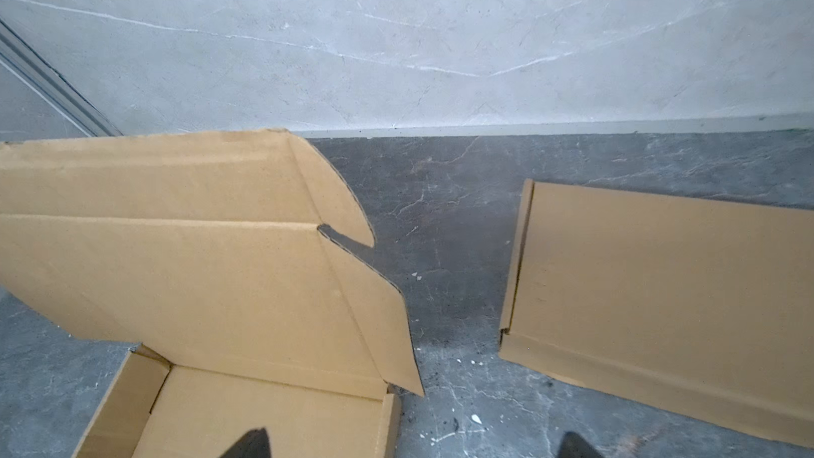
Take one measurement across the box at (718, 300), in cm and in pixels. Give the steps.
Physical size ≈ 17.4 cm
Endpoints: (704, 420), (730, 202)
Size in the image = √((730 - 704)² + (420 - 202)²) = 220 px
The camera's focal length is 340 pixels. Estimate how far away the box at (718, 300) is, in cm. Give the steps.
Distance = focal length · physical size / size in the image = 340 · 17.4 / 220 = 26.9 cm
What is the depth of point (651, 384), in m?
0.25
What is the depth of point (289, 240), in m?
0.18
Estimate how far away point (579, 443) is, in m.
0.08
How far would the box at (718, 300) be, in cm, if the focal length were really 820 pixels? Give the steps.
Distance = focal length · physical size / size in the image = 820 · 17.4 / 220 = 64.9 cm
